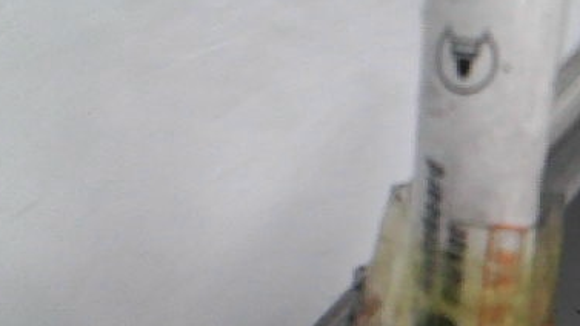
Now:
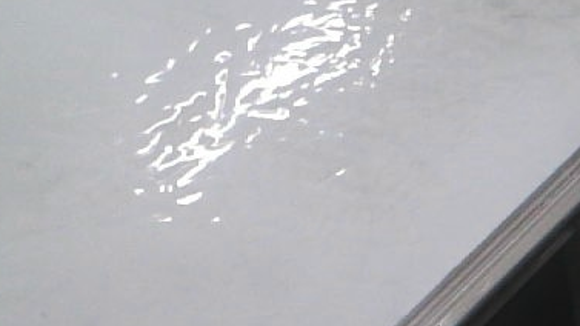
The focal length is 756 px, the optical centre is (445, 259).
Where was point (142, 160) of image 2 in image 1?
out of view
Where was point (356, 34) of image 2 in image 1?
out of view
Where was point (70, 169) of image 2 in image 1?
out of view
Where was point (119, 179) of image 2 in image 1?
out of view
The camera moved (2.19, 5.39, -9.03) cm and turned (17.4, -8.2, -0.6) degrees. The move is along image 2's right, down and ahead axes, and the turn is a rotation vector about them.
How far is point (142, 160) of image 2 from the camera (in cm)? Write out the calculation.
Match in image 1: out of view, so can't triangulate
Depth by eye ≈ 25.7 cm
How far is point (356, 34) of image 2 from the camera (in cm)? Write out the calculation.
Match in image 1: out of view, so can't triangulate
Depth by eye ≈ 28.0 cm
